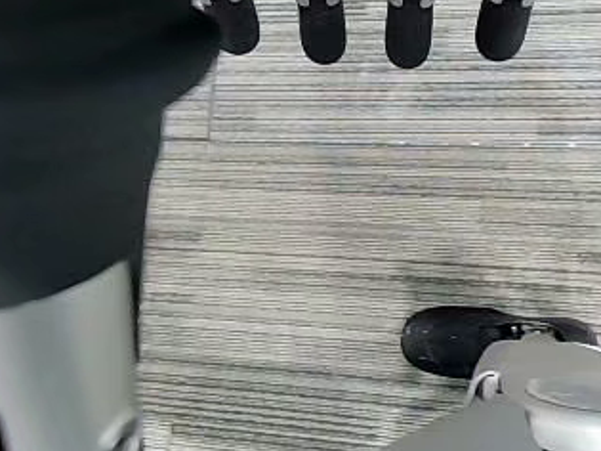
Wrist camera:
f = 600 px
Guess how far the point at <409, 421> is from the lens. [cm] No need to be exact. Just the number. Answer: 64
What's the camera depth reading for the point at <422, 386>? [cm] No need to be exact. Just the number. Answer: 64
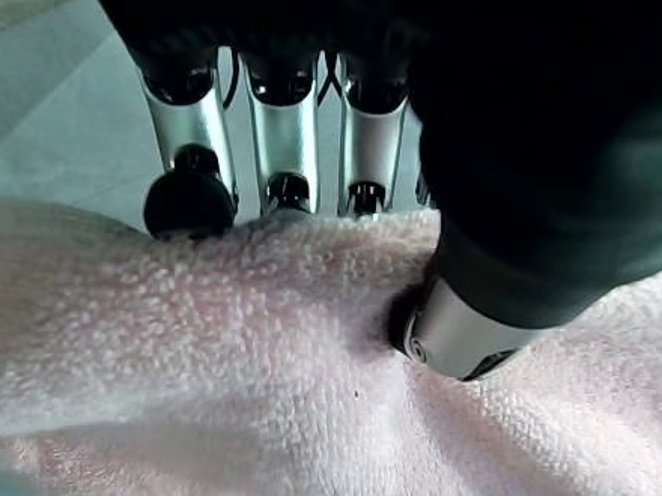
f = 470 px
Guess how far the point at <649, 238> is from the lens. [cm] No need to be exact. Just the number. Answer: 6
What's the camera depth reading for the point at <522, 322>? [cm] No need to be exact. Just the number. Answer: 8
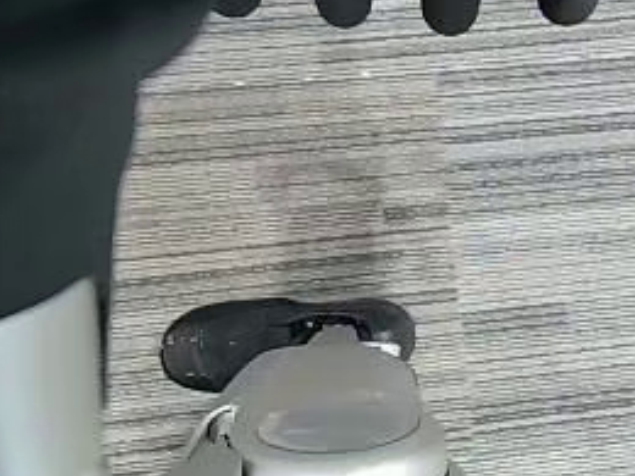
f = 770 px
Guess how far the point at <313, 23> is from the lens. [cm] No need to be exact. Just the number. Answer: 65
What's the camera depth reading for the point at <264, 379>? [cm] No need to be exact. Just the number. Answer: 35
